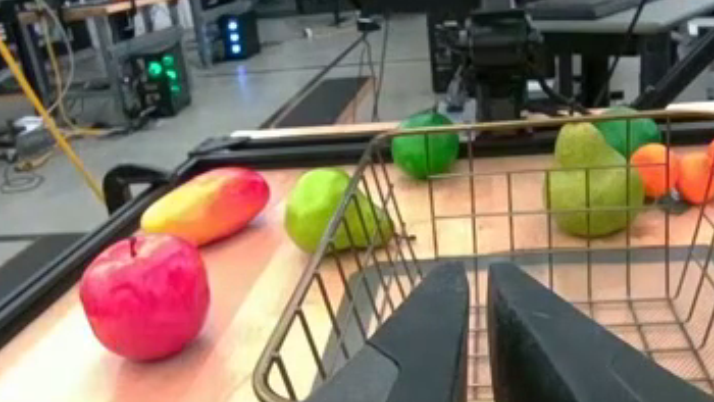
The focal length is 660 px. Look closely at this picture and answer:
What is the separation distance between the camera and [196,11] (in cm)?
563.9

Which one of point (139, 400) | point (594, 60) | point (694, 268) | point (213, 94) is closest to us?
point (139, 400)

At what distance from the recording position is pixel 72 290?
55.7 centimetres

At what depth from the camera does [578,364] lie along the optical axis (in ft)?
0.227

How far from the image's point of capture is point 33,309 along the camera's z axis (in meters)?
0.522

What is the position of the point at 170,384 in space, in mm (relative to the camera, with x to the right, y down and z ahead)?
(-112, 111, 414)

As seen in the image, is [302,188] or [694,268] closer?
[694,268]

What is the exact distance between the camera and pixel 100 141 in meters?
4.279

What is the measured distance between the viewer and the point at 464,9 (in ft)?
4.325

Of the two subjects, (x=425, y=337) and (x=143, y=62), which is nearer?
(x=425, y=337)

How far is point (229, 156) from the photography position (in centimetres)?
80.8

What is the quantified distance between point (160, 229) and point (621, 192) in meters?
0.380

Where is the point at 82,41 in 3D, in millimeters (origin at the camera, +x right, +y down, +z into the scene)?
(-1902, -1114, 4755)

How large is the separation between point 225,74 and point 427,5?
4617mm

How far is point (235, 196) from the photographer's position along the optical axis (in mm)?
609

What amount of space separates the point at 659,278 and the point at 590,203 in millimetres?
73

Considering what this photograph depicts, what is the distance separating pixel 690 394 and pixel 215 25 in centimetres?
603.8

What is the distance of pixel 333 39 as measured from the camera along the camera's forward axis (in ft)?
19.966

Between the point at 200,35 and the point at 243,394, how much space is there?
5.795 m

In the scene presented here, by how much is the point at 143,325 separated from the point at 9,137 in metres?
4.341

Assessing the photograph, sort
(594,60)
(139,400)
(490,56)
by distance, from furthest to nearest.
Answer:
(594,60) → (490,56) → (139,400)

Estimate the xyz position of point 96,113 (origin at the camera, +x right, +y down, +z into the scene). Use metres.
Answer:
(-1.770, -0.605, 4.682)

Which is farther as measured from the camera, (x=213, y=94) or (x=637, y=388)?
(x=213, y=94)
